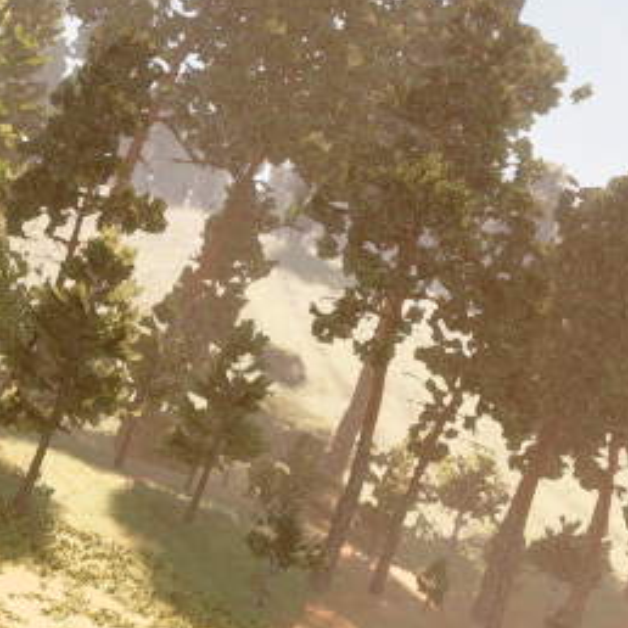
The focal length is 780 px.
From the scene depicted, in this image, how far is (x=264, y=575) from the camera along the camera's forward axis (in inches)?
1670

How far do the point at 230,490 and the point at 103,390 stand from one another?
28.1 m

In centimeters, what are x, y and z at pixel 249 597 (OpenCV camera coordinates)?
(-356, 1364, 3963)

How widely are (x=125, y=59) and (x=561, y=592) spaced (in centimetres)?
5369

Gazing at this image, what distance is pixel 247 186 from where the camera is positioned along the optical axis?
202ft

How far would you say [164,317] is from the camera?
51017 mm

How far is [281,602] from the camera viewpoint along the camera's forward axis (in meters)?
41.0

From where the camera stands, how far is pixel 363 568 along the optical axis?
52.0 meters

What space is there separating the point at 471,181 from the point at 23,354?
2827 cm

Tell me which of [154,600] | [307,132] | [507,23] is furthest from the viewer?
[307,132]

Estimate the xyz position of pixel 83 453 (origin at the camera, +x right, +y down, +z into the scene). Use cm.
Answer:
(-1508, 886, 4930)

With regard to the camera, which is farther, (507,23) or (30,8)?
(30,8)

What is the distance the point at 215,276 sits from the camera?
6494cm

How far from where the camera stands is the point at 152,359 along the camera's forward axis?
165 feet

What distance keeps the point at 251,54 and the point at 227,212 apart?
1265cm

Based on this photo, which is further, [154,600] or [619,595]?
[619,595]

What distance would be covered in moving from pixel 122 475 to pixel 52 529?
37.3 ft

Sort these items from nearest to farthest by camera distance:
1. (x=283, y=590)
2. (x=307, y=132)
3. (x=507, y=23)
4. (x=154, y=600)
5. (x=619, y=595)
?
(x=154, y=600) < (x=283, y=590) < (x=507, y=23) < (x=307, y=132) < (x=619, y=595)

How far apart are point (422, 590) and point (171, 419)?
2182cm

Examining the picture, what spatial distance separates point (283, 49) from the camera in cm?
5565

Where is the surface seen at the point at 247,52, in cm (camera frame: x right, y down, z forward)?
(-551, -2068, 5939)

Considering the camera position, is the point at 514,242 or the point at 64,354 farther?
the point at 514,242

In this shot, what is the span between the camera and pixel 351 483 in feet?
148
